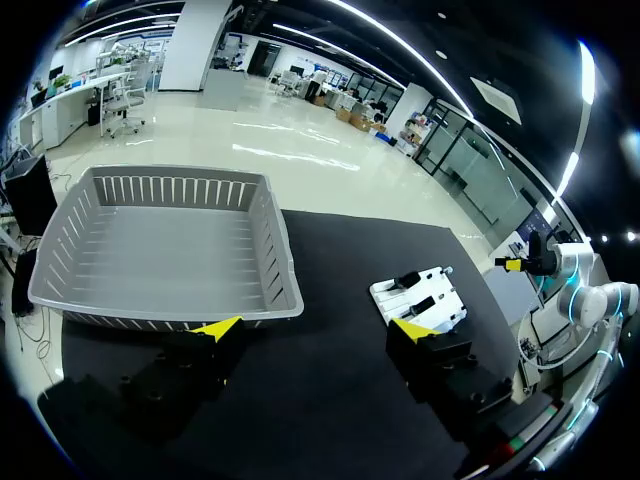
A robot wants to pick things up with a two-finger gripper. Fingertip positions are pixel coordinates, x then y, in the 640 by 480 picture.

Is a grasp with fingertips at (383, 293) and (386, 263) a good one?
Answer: No

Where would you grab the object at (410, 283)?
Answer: [[401, 301], [403, 271]]

